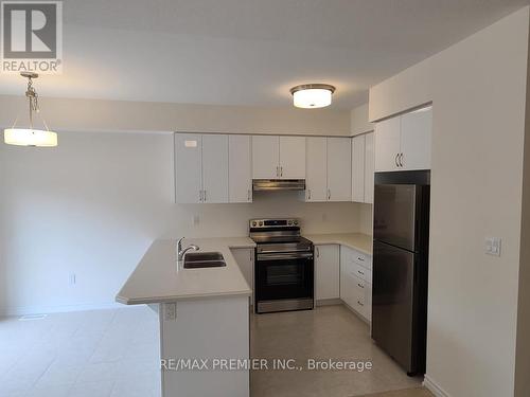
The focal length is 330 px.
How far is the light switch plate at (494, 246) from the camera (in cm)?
192.0
